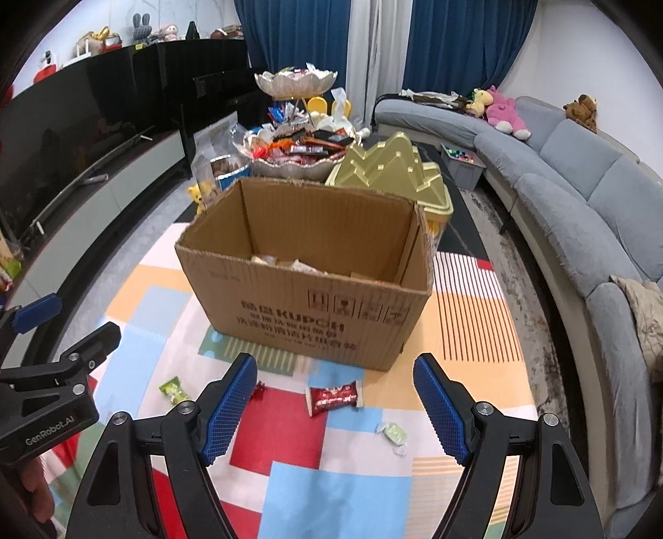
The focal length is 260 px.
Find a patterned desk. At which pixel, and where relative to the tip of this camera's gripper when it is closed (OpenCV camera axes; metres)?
(289, 489), offset (-0.048, 0.176, 0.071)

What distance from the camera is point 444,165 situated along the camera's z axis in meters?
0.750

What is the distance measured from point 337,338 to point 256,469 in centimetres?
17.2

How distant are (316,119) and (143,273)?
735 millimetres

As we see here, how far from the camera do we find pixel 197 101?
1175 millimetres

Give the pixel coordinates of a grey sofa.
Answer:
(580, 199)

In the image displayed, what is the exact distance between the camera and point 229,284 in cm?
22.1

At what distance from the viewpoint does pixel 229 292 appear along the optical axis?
230mm

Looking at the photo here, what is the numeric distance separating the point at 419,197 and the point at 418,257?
0.155m

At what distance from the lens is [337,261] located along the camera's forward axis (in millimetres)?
370

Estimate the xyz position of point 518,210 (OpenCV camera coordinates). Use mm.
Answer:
(908, -371, 992)

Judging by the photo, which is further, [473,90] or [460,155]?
[473,90]

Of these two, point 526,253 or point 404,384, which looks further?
point 526,253

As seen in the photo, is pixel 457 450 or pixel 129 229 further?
pixel 129 229

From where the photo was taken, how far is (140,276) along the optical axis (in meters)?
0.380

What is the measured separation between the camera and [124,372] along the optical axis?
26.1 centimetres

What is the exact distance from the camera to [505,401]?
10.31 inches

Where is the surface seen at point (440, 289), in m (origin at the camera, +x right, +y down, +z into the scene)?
(0.169, 0.006, 0.388)

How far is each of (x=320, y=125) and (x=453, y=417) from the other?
32.57 inches
